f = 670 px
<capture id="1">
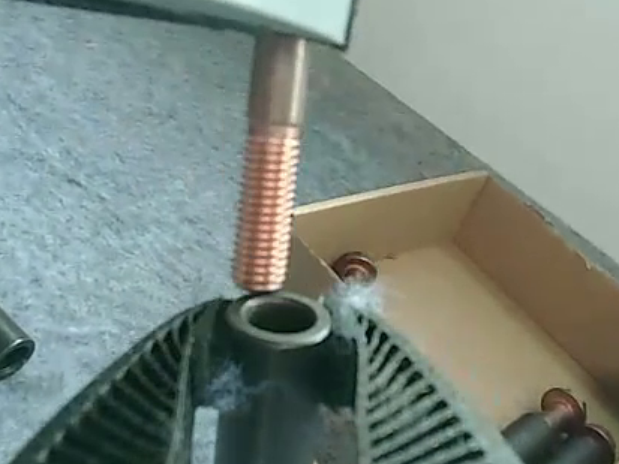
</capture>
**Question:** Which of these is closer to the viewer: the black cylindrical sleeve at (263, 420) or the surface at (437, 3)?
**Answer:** In this photo, of the black cylindrical sleeve at (263, 420) and the surface at (437, 3), the one closer to the camera is the black cylindrical sleeve at (263, 420).

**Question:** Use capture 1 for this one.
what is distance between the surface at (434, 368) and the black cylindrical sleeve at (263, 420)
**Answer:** Straight-line distance, the surface at (434, 368) to the black cylindrical sleeve at (263, 420): 3 cm.

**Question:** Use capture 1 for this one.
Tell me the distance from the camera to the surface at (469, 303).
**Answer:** Relative to the camera, the surface at (469, 303) sits at a depth of 36 cm.

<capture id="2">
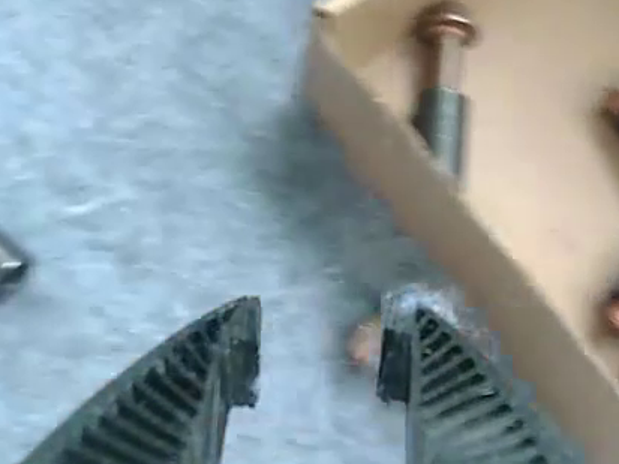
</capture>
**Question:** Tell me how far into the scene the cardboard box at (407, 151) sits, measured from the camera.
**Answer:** In this image, the depth of the cardboard box at (407, 151) is roughly 18 cm.

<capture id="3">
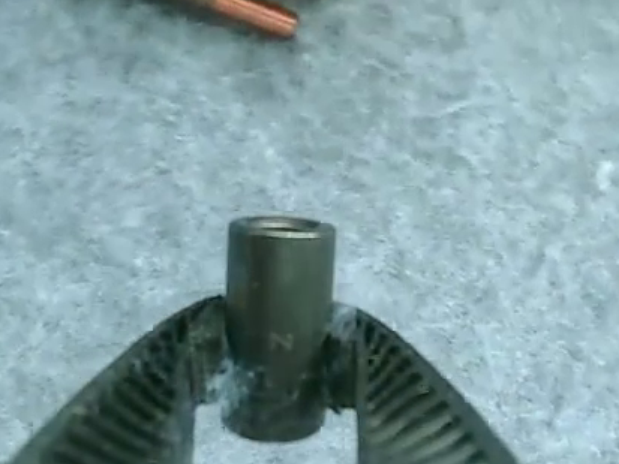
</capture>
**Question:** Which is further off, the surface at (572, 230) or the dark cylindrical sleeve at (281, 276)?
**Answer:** Ranking the surface at (572, 230) and the dark cylindrical sleeve at (281, 276) by depth, the farther comes out as the surface at (572, 230).

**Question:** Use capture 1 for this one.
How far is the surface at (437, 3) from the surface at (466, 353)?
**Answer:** The Euclidean distance from the surface at (437, 3) to the surface at (466, 353) measures 28 cm.

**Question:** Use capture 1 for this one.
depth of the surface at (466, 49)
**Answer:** Measured from the camera, the surface at (466, 49) is 49 cm away.

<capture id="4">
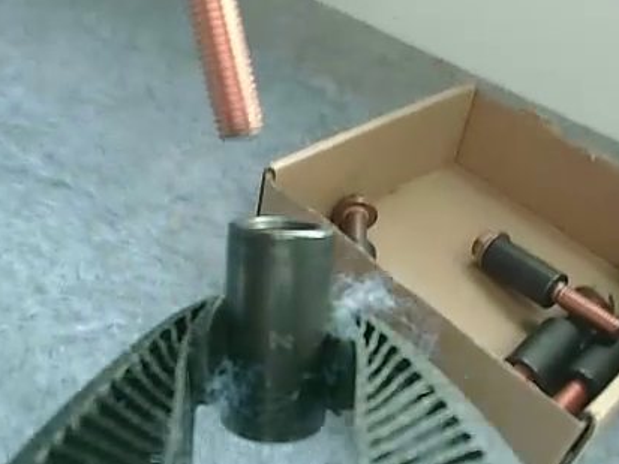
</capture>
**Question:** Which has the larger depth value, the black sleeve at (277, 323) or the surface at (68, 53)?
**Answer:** Seen from the camera, of the black sleeve at (277, 323) and the surface at (68, 53) the further one is the surface at (68, 53).

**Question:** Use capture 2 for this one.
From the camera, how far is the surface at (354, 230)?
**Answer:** The scene depth at the surface at (354, 230) is 22 cm.

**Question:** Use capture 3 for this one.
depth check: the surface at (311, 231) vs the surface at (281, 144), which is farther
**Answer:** Of the two, the surface at (311, 231) and the surface at (281, 144), the farther is the surface at (281, 144).

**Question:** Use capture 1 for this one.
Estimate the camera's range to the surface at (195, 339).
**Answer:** The depth of the surface at (195, 339) is 11 cm.

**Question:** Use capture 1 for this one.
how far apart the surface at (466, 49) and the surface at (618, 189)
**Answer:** In the real scene, the surface at (466, 49) and the surface at (618, 189) are separated by 14 cm, point to point.

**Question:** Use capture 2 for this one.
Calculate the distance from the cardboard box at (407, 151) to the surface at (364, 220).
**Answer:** The direct distance between the cardboard box at (407, 151) and the surface at (364, 220) works out to 4 cm.

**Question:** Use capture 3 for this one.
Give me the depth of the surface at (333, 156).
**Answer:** Seen from the camera, the surface at (333, 156) lies at a depth of 21 cm.

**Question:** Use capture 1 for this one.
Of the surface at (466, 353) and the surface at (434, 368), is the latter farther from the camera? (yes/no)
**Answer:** No.

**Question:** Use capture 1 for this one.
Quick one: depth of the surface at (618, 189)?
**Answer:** Relative to the camera, the surface at (618, 189) sits at a depth of 45 cm.

